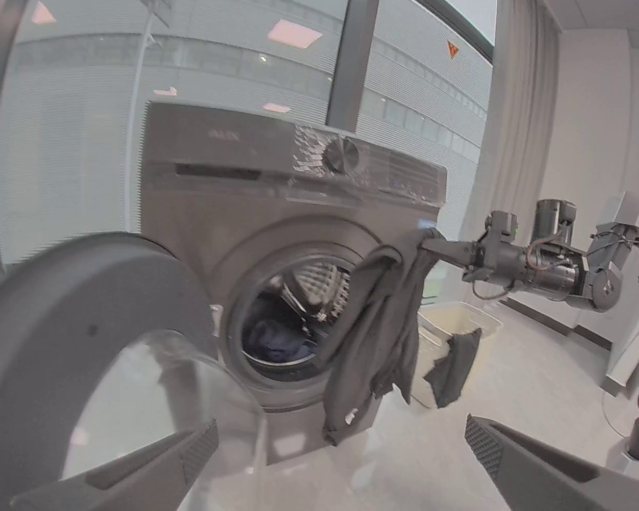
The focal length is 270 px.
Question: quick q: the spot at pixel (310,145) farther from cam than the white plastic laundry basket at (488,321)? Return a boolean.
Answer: false

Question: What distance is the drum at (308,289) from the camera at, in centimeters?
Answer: 86.8 cm

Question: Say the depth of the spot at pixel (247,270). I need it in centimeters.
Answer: 43.5 cm

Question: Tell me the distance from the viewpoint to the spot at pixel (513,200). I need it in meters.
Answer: 1.711 m

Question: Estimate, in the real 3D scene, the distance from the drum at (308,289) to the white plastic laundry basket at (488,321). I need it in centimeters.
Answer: 82.5 cm

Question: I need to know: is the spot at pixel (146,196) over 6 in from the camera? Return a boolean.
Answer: true

